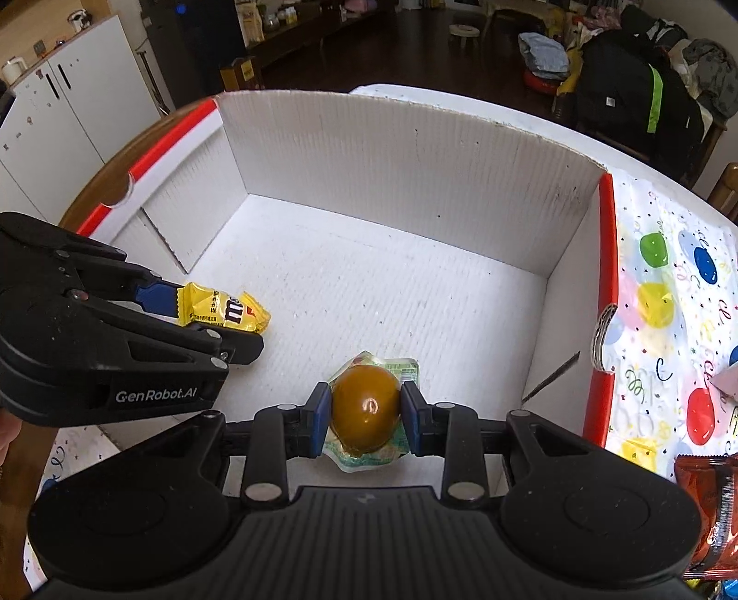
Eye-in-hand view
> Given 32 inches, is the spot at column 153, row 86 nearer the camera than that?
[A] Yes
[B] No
[B] No
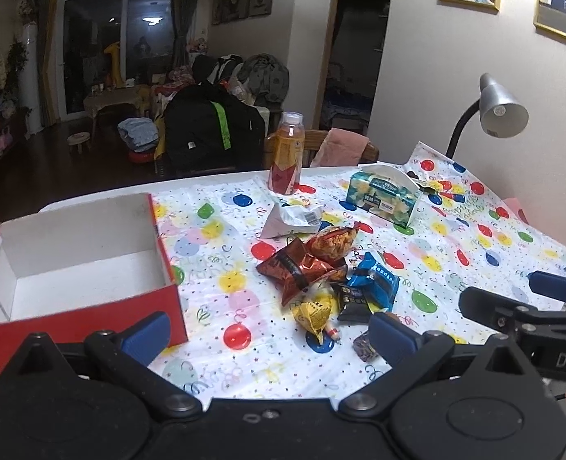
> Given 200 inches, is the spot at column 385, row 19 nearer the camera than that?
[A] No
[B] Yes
[B] Yes
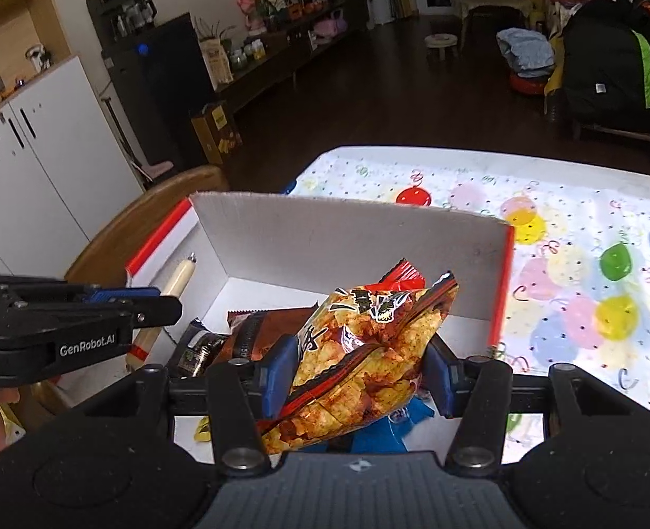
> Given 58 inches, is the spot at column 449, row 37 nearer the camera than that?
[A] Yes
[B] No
[B] No
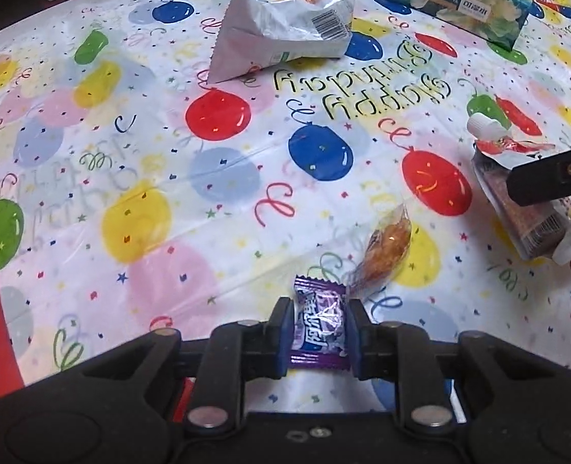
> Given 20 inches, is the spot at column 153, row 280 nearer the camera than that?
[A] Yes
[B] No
[A] Yes
